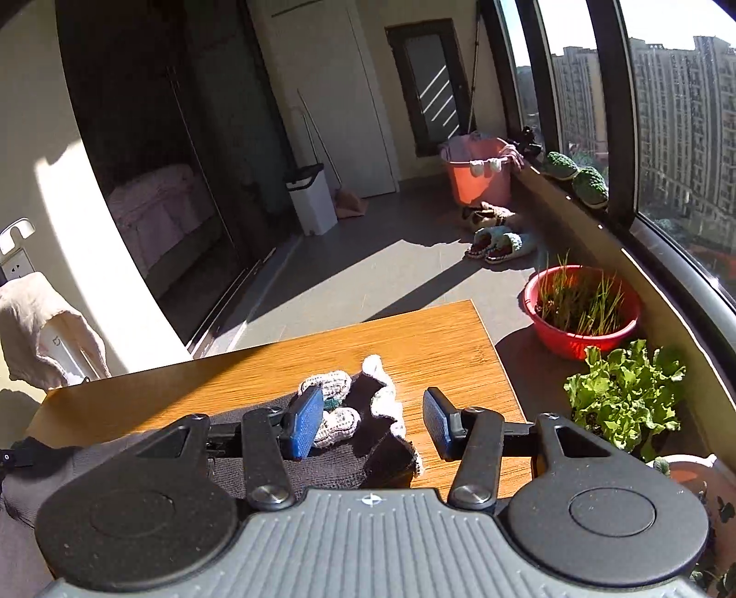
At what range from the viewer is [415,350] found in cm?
25.1

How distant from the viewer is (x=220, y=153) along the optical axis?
1.394m

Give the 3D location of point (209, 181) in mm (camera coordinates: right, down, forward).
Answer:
(-795, -638, 1456)

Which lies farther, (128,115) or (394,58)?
(394,58)

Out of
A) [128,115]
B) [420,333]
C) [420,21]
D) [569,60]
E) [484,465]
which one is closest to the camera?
[484,465]

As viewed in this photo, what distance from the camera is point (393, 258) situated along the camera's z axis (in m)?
1.547

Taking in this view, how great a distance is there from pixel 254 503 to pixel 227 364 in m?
0.261

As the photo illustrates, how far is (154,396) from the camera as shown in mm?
278

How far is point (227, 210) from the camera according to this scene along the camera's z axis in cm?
155.5

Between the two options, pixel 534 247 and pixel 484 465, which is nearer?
pixel 484 465

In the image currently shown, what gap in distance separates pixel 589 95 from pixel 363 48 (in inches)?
59.07

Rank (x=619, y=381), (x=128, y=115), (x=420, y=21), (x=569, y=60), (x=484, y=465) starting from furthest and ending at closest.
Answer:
(x=420, y=21) → (x=128, y=115) → (x=569, y=60) → (x=619, y=381) → (x=484, y=465)

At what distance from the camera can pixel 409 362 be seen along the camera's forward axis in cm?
24.1

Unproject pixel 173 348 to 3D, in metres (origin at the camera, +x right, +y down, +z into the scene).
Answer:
(-0.627, 0.114, 0.953)

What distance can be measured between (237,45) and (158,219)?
4.191ft

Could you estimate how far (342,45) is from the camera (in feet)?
5.714

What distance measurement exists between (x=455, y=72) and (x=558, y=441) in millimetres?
2418

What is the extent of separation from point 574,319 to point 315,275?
114.4cm

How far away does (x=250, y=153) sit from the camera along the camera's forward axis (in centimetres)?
187.7

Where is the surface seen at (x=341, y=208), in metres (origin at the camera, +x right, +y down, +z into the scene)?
(-0.196, -0.667, 2.129)

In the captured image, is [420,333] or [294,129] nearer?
[420,333]

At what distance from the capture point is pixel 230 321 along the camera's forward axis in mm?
1420

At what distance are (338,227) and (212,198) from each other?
78.8 centimetres
